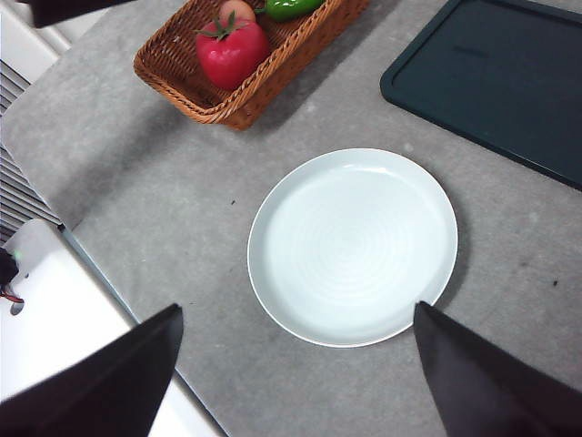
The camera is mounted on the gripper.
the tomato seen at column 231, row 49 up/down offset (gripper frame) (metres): up 0.080
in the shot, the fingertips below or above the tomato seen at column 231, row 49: below
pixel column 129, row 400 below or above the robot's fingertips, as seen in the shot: below
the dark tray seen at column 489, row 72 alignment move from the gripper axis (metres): right 0.184; up 0.059
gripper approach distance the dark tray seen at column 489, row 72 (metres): 0.316
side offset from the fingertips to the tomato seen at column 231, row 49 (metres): left 0.071
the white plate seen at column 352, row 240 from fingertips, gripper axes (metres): right 0.048; down 0.082; forward 0.233
